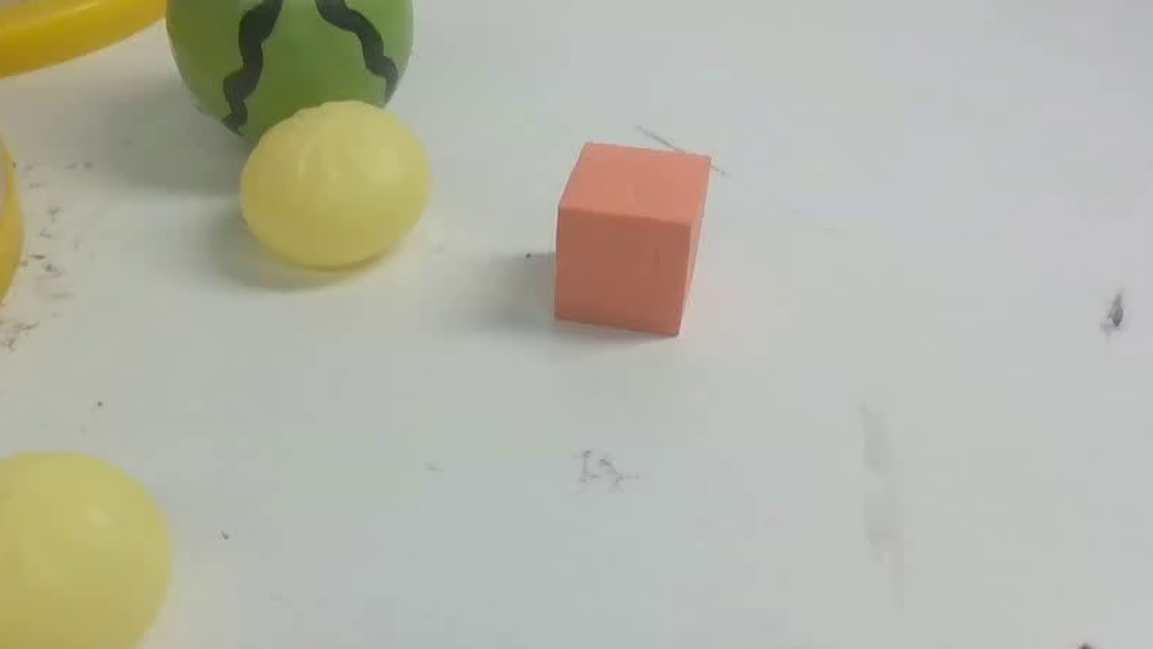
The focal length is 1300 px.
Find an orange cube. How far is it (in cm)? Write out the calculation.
Position in the image: (632, 236)
Opposite edges: (612, 328), (641, 147)
Apparent size = √((641 - 612)² + (328 - 147)²) = 183 px
Physical size ≈ 4.7 cm
Distance from the camera = focal length · physical size / apparent size = 1300 · 4.7 / 183 = 33.4 cm
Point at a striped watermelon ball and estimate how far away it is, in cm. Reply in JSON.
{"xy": [291, 17], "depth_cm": 36.7}
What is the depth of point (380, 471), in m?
0.31
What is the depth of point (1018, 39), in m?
0.45
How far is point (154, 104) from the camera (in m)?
0.45
